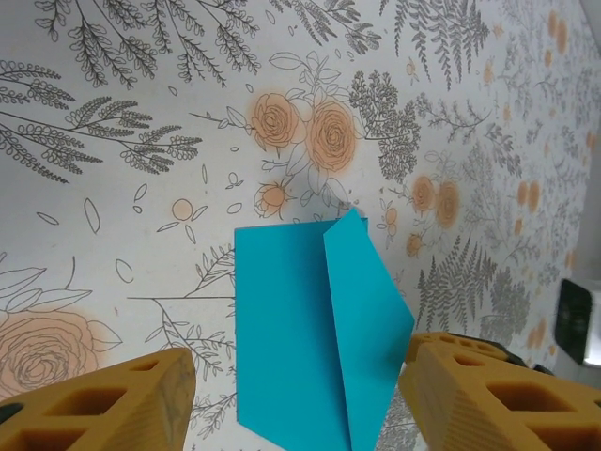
Measured from the camera, the point at <536, 115> is 0.427 m away.
Seen from the camera, the point at <429, 133> lies further off than the point at <17, 178> by about 0.160 m.
The segment joining the paper plane seen at <315, 328> and the point at <92, 71> has a length of 0.166 m.
The camera sees the paper plane seen at <315, 328> at a depth of 0.217 m.
